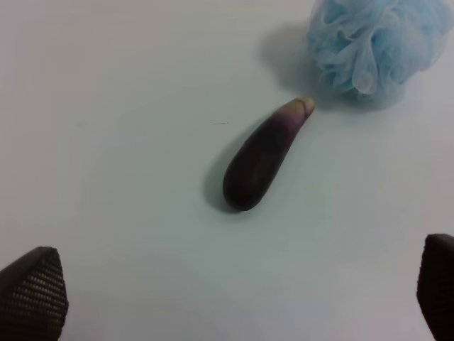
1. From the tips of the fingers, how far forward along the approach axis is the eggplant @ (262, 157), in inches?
10.2
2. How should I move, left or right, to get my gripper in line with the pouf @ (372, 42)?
right
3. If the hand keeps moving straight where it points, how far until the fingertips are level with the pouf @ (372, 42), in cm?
32.0
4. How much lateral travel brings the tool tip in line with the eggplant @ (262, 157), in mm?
right 30
